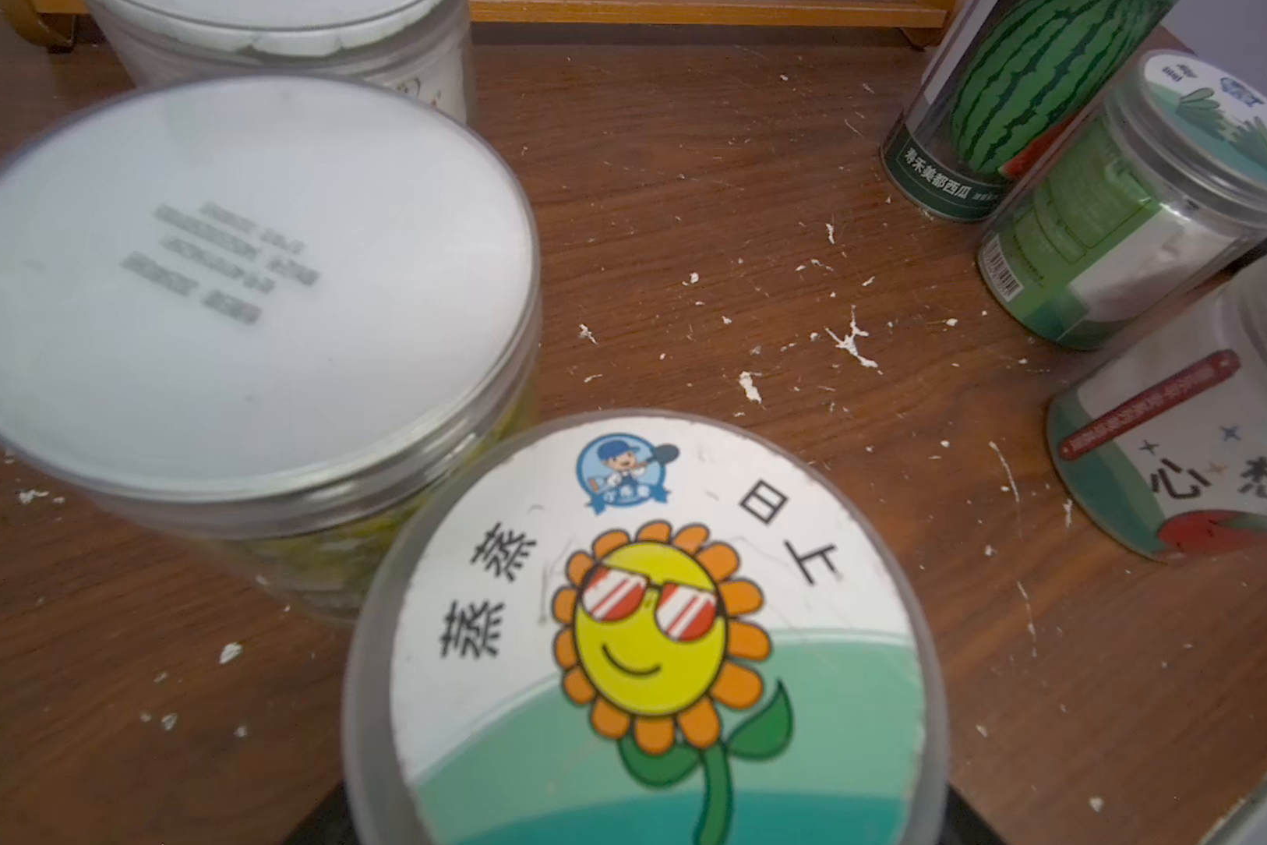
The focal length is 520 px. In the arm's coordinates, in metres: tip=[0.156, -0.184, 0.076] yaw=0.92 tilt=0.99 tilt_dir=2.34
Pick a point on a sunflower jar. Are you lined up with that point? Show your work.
Sunflower jar: at (652, 643)
Going straight down, the gripper lands at: (639, 733)
Error right in the image ≈ -0.007 m, after correcting for the viewing angle (in raw pixels, the point is right of the landing spot)
Error up in the image ≈ 0.009 m
Image right, in the arm's axes = (cos(yaw), sin(yaw)) = (cos(0.92), sin(0.92)) = (0.606, 0.796)
Image up, in the arm's axes = (-sin(yaw), cos(yaw)) = (-0.796, 0.606)
Move = error right × image right + error up × image up = -0.007 × (0.606, 0.796) + 0.009 × (-0.796, 0.606) = (-0.011, 0.000) m
Goal = tip + move = (0.156, -0.184) + (-0.011, 0.000) = (0.145, -0.184) m
Distance to move = √((-0.011)² + 0.000²) = 0.011 m
Lined up (within 0.02 m)? 0.011 < 0.02, so yes
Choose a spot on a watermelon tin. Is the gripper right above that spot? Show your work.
Watermelon tin: at (1039, 68)
Going straight down, the gripper lands at: (639, 733)
Error right in the image ≈ 0.175 m
Error up in the image ≈ 0.236 m
Image right, in the arm's axes = (cos(yaw), sin(yaw)) = (cos(0.92), sin(0.92)) = (0.606, 0.796)
Image up, in the arm's axes = (-sin(yaw), cos(yaw)) = (-0.796, 0.606)
Move = error right × image right + error up × image up = 0.175 × (0.606, 0.796) + 0.236 × (-0.796, 0.606) = (-0.082, 0.282) m
Goal = tip + move = (0.156, -0.184) + (-0.082, 0.282) = (0.074, 0.098) m
Distance to move = √((-0.082)² + 0.282²) = 0.294 m
Lined up (within 0.02 m)? 0.294 ≥ 0.02, so no
